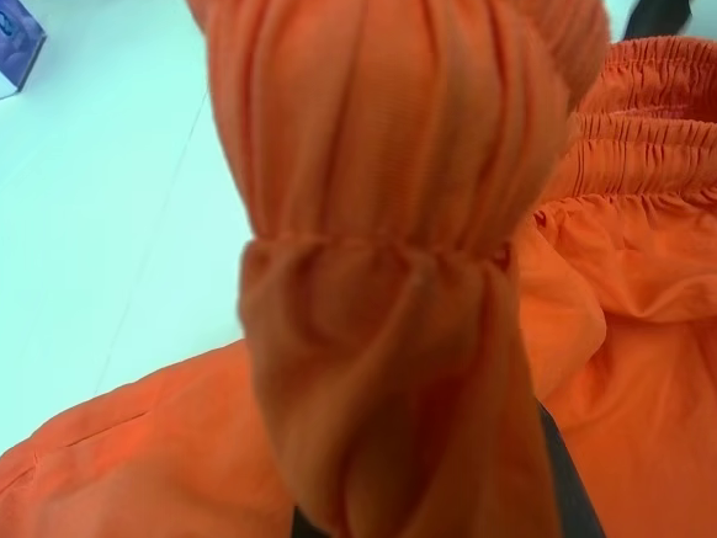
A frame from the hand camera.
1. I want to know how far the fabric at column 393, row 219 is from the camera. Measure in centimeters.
6.9 cm
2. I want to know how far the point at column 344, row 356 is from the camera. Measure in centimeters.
7.0 cm
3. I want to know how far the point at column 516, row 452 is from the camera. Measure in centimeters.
6.8 cm
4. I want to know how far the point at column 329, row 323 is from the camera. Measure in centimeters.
7.0 cm
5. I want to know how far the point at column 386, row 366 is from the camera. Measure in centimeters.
6.7 cm
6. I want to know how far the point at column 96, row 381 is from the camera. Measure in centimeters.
25.0 cm
